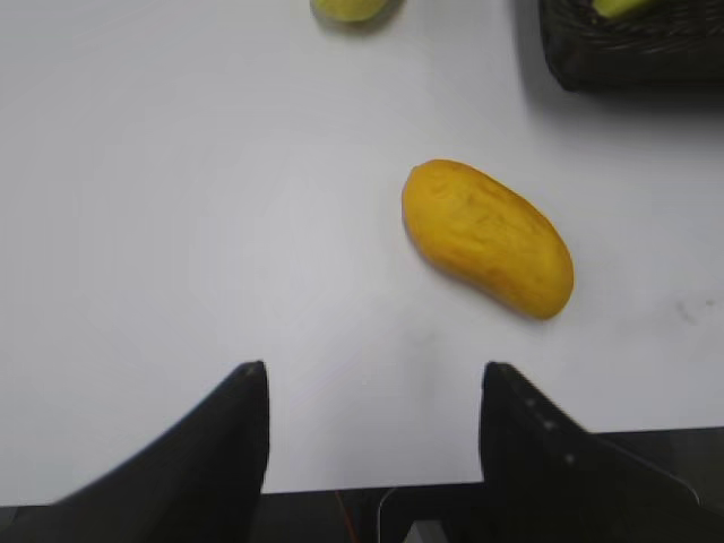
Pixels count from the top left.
Tell which is farther away: the point at x=171, y=236 or the yellow-orange mango at x=489, y=239. The point at x=171, y=236 sits farther back.
Which lies at a shorter distance from the camera: the point at x=445, y=373 or the point at x=688, y=526? The point at x=688, y=526, I think.
The point at x=457, y=249 is how far from the yellow-orange mango at x=489, y=239? Around 0.020 m, point to point.
